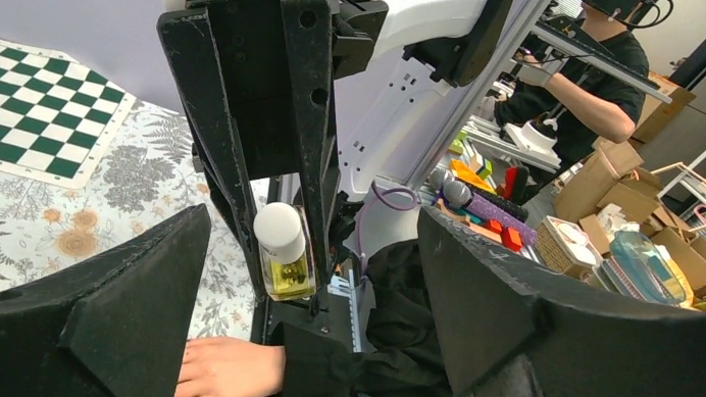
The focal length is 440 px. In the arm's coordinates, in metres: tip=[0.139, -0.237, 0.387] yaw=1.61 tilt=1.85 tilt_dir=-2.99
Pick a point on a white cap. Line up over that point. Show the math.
White cap: at (279, 222)
Where the gripper would land: (290, 252)
Offset right in the image ≈ -0.010 m
Offset up in the image ≈ -0.005 m (measured in the arm's xy plane; from this camera angle, the point appears above the landing spot)
Image right, in the arm's axes = (cos(yaw), sin(yaw)) = (cos(1.61), sin(1.61)) = (-0.039, 0.999)
Image up, in the arm's axes = (-sin(yaw), cos(yaw)) = (-0.999, -0.039)
Move = offset right * image right + offset up * image up = -0.010 * (-0.039, 0.999) + (-0.005) * (-0.999, -0.039) = (0.005, -0.010) m
Target = tip + move = (0.139, -0.237) + (0.005, -0.010) = (0.144, -0.247) m
Length of the move = sqrt(0.005^2 + (-0.010)^2) = 0.011 m
Lined up before the move (within 0.02 m)? 0.011 < 0.02, so yes
